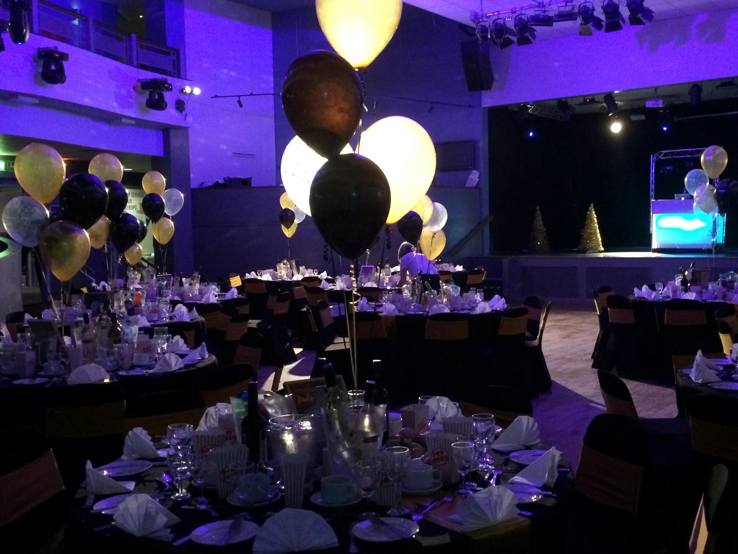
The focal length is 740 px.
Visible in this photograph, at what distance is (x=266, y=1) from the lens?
1811 centimetres

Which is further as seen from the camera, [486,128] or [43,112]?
[486,128]

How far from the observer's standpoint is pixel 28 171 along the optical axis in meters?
6.77

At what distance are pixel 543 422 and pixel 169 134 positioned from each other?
12.5 m

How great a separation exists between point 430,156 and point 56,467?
291 centimetres

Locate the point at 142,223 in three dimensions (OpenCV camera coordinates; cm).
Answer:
(-304, -72, 1013)

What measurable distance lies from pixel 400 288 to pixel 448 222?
7.52 metres

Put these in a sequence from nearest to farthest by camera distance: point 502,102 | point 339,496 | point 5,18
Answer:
1. point 339,496
2. point 5,18
3. point 502,102

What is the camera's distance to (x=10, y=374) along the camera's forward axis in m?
4.35

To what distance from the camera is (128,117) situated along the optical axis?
556 inches

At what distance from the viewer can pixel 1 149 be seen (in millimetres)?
14180

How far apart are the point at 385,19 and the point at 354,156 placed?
107cm

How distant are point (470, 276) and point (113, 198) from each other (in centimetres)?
662

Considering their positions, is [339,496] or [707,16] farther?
[707,16]

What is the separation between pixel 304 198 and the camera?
4385 mm

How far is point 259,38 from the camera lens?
18584mm

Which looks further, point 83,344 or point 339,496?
point 83,344

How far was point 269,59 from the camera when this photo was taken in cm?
1881

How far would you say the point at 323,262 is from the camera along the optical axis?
16171 millimetres

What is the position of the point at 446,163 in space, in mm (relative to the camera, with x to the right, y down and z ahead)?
(1766, -2586, 16728)

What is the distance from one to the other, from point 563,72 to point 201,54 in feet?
27.0

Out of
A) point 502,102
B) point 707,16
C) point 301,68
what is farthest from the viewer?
point 502,102

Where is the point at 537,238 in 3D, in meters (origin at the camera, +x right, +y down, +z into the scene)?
(3.92, -0.89, 16.96)
